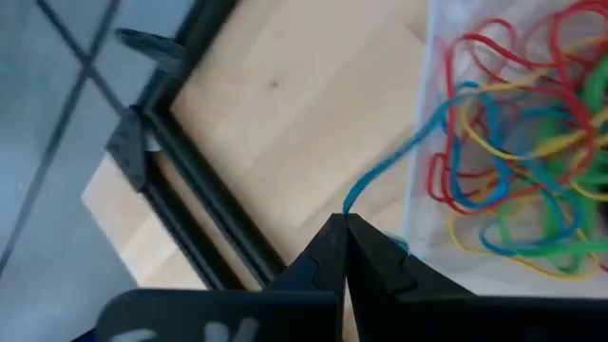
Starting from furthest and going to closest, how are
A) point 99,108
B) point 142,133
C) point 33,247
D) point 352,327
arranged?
1. point 33,247
2. point 99,108
3. point 142,133
4. point 352,327

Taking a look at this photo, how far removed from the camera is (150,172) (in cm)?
28.6

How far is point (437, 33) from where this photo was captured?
185 millimetres

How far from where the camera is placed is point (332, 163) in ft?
0.747

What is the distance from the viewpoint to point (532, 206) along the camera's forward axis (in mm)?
178

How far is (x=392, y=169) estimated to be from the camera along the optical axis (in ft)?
0.688

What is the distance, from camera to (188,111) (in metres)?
0.276

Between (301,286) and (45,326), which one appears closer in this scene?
(301,286)

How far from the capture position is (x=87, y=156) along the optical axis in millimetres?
1507

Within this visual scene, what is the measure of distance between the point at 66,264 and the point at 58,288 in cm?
21.8

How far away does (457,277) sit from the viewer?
0.666 feet

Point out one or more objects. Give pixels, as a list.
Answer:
- blue rubber band [380,167]

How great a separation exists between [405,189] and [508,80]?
8.7 centimetres

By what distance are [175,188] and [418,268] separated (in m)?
0.263

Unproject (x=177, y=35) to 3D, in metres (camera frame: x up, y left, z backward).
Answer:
(0.114, 0.106, -0.251)

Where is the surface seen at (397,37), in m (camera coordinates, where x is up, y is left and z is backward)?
(0.088, -0.058, -0.195)

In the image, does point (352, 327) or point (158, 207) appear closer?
point (352, 327)

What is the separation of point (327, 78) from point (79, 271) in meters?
2.047
